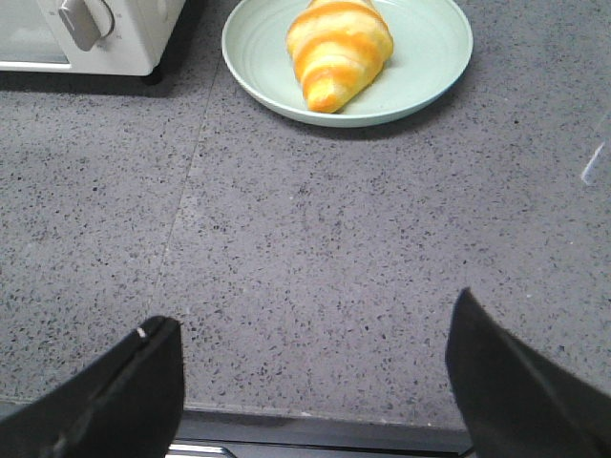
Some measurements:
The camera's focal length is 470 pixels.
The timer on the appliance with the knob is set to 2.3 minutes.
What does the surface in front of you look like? It is a flat grey countertop with a speckled, stone-like pattern.
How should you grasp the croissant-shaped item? Gently, across its sides, without squeezing hard.
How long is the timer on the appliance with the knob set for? The timer is set for 2.3 minutes.
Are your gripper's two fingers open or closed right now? The two fingers are open, with a wide gap between them.
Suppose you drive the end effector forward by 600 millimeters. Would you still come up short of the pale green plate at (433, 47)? no
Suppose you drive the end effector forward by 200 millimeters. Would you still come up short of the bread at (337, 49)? yes
